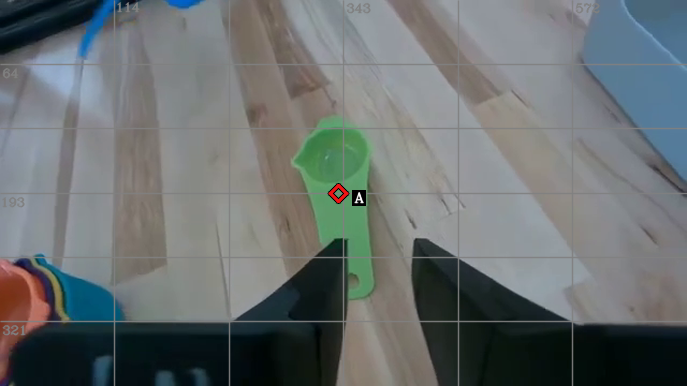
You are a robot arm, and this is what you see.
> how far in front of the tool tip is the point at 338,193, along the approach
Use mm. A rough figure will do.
129
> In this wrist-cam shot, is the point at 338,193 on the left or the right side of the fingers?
left
